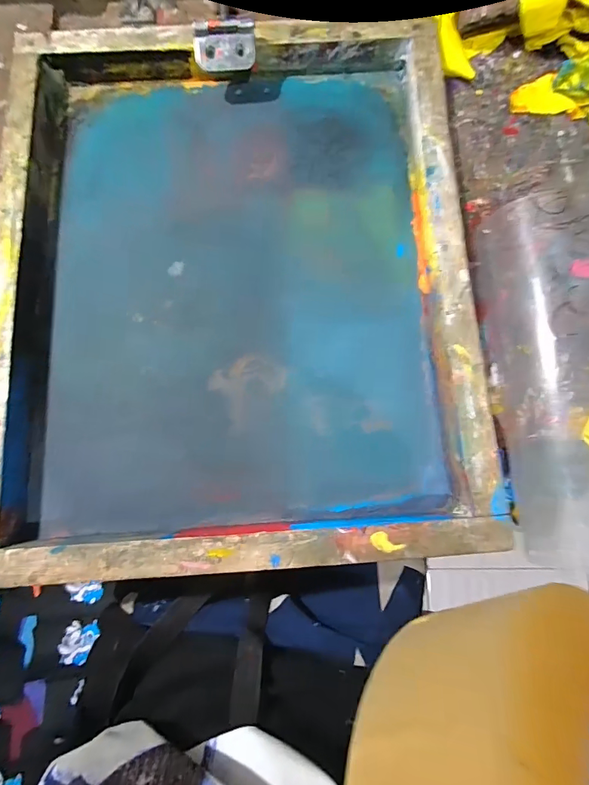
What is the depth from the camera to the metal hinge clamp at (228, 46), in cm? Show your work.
Edges: (192, 46), (255, 46)
Real size across the view: about 6.7 cm
Size in pixels = 255 - 192 = 63 px
Focal length: about 390 px
Distance = focal length * real size / size in pixels = 390 * 6.7 / 63 = 41.5 cm
